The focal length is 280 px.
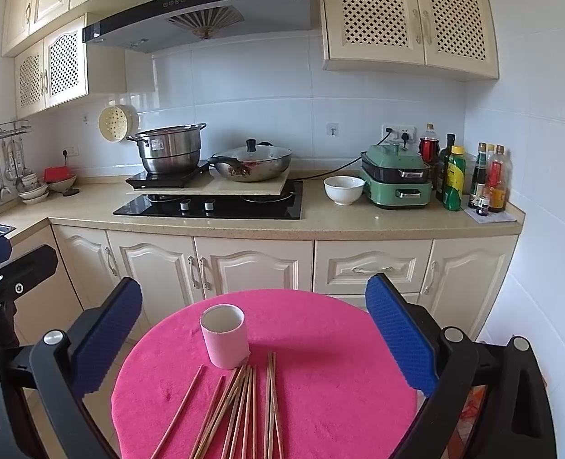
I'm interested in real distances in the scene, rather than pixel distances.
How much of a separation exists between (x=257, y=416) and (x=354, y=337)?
263 mm

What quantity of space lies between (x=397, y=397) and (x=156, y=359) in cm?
46.7

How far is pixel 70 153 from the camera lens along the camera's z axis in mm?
1447

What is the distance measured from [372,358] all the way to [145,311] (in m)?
1.03

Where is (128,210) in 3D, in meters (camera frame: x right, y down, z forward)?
(-0.635, -0.067, 1.032)

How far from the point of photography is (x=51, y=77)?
936 mm

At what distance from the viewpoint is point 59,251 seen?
1065mm

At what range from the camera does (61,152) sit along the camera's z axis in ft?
4.75

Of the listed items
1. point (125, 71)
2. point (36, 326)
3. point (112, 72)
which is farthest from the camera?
point (125, 71)

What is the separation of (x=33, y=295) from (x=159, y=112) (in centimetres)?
115.9

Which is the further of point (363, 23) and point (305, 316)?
point (363, 23)

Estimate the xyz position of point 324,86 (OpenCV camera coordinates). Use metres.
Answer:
(0.207, -0.657, 1.170)

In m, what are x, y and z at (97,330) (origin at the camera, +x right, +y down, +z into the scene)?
(-0.059, 0.036, 0.073)

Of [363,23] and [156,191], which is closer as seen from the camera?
[363,23]

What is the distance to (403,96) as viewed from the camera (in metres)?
1.14

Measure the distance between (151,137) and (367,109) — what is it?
3.179 ft

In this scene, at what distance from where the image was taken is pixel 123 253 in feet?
3.28

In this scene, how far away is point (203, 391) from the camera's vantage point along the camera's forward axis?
434 mm

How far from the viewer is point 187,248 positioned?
37.05 inches

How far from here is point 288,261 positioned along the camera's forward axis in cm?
91.5

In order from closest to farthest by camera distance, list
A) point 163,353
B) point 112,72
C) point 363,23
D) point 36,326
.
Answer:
point 163,353
point 363,23
point 36,326
point 112,72

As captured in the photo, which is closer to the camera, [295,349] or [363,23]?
[295,349]

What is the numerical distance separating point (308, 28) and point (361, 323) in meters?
1.21
